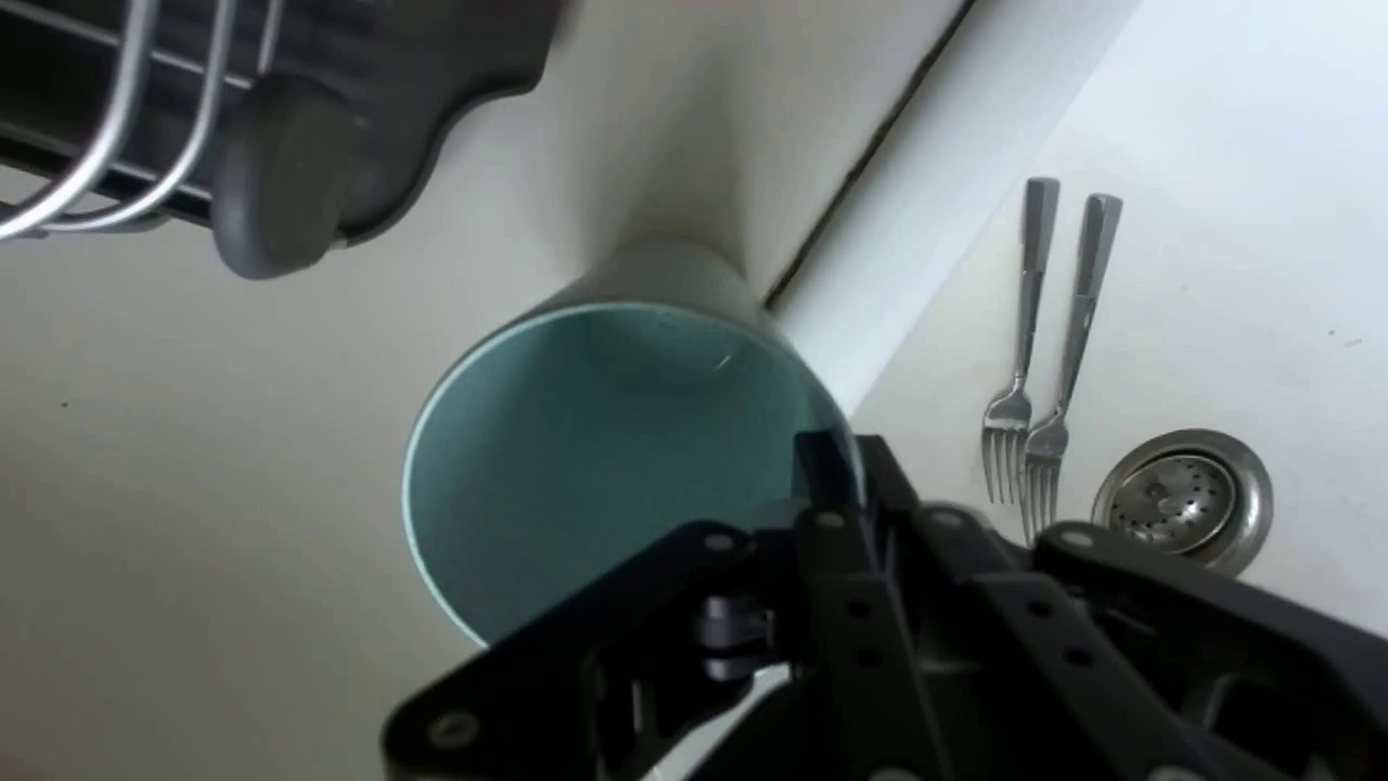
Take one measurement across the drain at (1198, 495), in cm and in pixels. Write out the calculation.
Actual size ≈ 10.9 cm
Edge pixels: (1115, 466), (1270, 520)
Size in the image = √((1270 − 1115)² + (520 − 466)²) = 164 px
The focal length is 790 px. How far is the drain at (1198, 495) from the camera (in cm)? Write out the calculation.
Distance from the camera = focal length × actual size ÷ size in the image = 790 × 10.9 ÷ 164 = 52.5 cm
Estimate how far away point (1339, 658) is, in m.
0.094
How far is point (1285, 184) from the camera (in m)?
0.441
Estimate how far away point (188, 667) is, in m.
0.300
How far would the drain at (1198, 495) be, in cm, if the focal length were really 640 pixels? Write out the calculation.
Distance from the camera = focal length × actual size ÷ size in the image = 640 × 10.9 ÷ 164 = 42.5 cm
